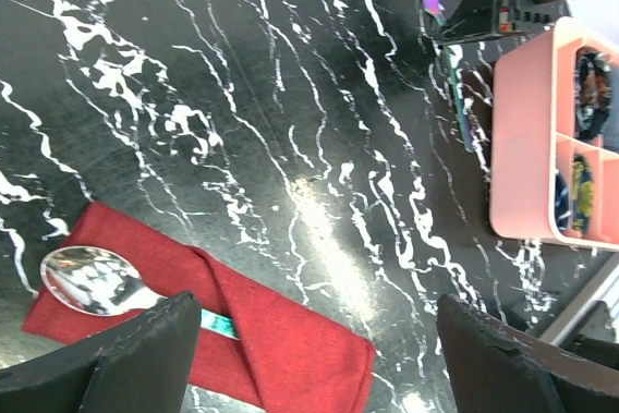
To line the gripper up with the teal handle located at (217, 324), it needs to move 3.1 inches left.
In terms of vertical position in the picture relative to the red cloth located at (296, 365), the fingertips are further up.
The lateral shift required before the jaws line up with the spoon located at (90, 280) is 5.7 inches left.
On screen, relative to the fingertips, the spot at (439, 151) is higher.
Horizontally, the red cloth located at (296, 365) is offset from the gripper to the left.
